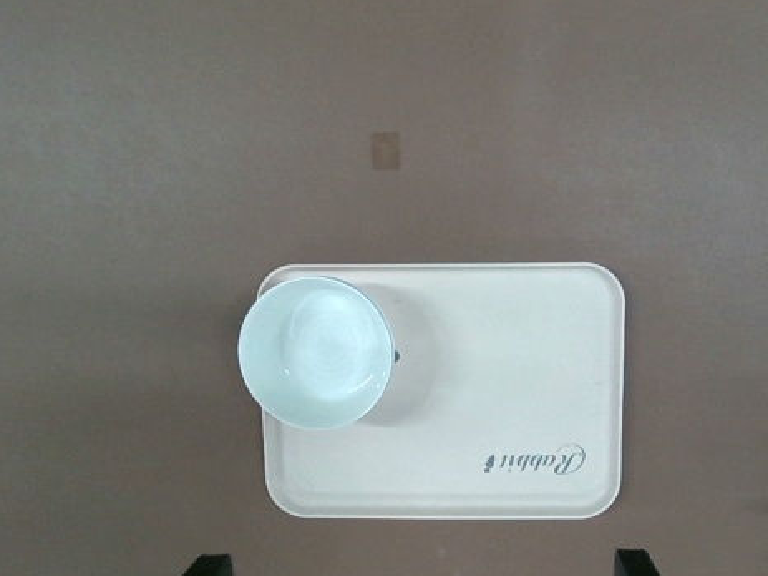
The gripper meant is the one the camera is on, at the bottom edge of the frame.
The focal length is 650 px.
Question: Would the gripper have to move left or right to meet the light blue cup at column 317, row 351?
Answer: The answer is left.

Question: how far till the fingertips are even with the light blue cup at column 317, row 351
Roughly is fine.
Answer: 15 in.

